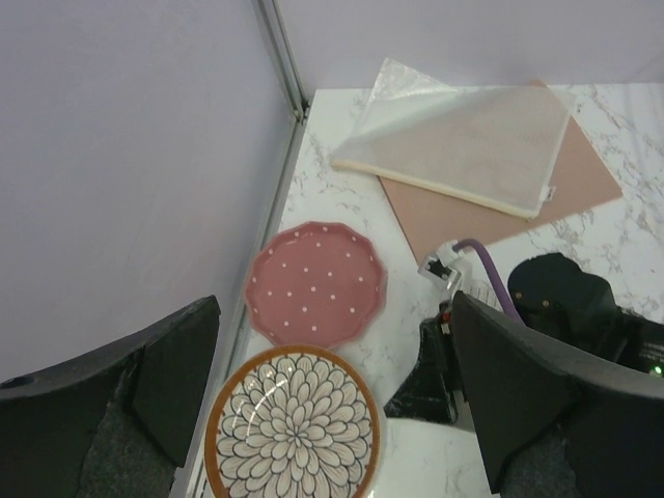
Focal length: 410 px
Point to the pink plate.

[316, 282]

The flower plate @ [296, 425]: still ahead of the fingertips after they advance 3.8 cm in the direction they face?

Yes

